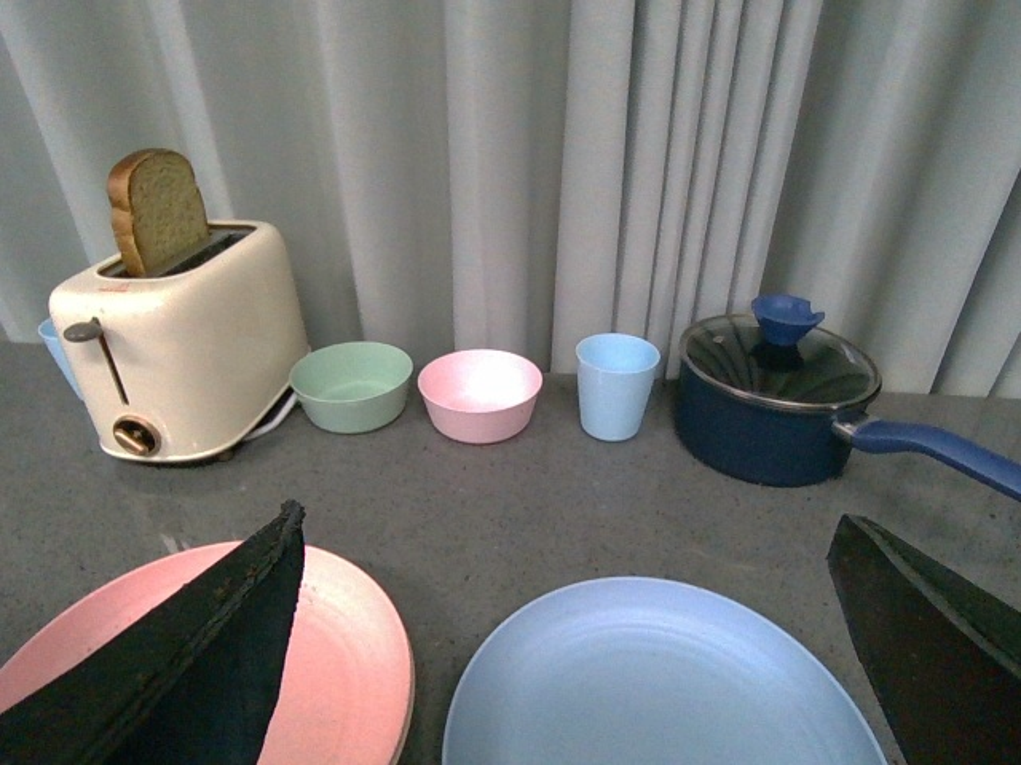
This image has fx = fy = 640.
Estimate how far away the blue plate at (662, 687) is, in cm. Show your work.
Physical span ≈ 20.9 cm
Edge pixels: (465, 670), (827, 670)
Span in pixels = 827 - 465 = 362 px
Depth = focal length × physical span / span in pixels = 640 × 20.9 / 362 = 37.0 cm
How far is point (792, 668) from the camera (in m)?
0.374
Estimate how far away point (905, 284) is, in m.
0.636
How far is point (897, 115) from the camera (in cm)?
53.4
